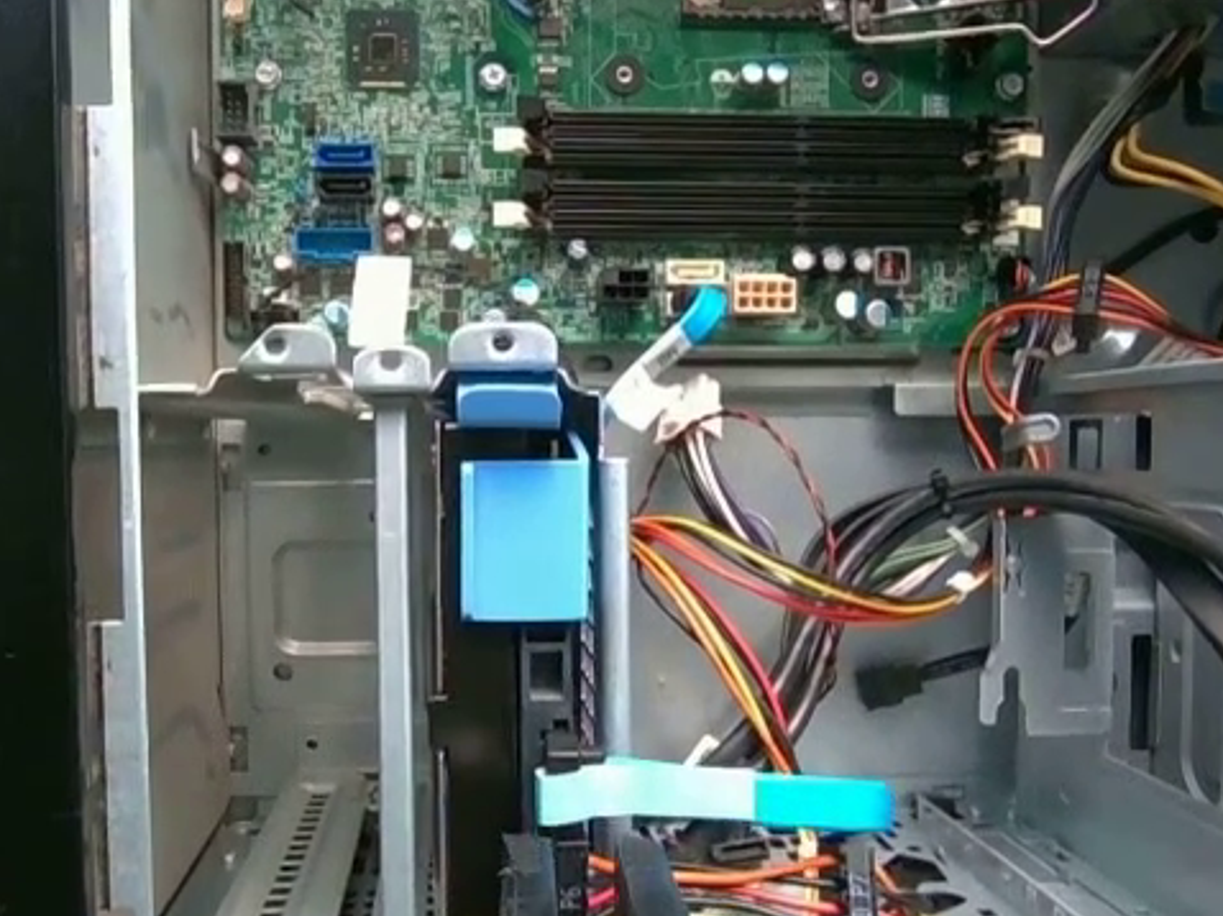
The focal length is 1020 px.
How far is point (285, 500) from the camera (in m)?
0.316
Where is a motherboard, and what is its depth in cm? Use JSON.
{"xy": [576, 88], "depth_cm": 30.1}
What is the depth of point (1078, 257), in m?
0.320
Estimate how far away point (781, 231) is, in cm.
30.0
